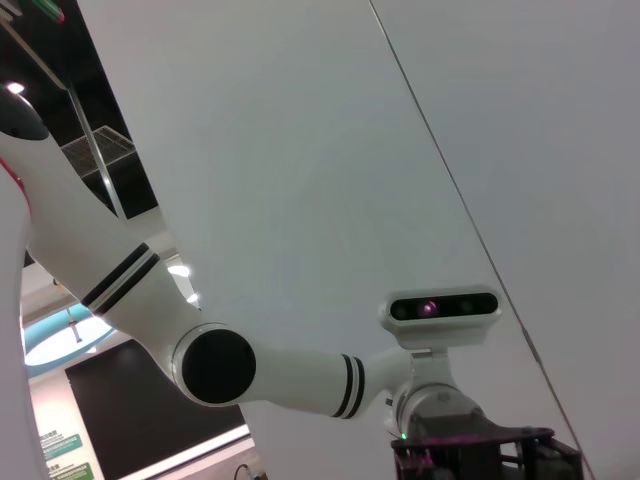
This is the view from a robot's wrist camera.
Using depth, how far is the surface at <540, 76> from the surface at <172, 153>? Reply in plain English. Measured in 3D, the distance from the surface at <540, 76> to the surface at <172, 153> is 50 cm.
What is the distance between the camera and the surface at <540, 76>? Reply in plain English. The camera sees the surface at <540, 76> at a depth of 78 cm.
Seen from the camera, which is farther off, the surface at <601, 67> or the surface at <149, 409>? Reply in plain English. When the surface at <601, 67> and the surface at <149, 409> are compared by camera distance, the farther is the surface at <149, 409>.
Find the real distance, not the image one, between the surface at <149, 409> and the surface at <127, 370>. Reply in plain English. The direct distance between the surface at <149, 409> and the surface at <127, 370> works out to 22 cm.
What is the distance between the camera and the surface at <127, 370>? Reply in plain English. The distance from the camera to the surface at <127, 370> is 300 cm.
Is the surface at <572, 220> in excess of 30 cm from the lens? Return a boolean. true
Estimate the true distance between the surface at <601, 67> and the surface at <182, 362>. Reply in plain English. The real-world distance between the surface at <601, 67> and the surface at <182, 362> is approximately 63 cm.
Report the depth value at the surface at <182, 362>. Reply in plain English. The estimated depth of the surface at <182, 362> from the camera is 45 cm.
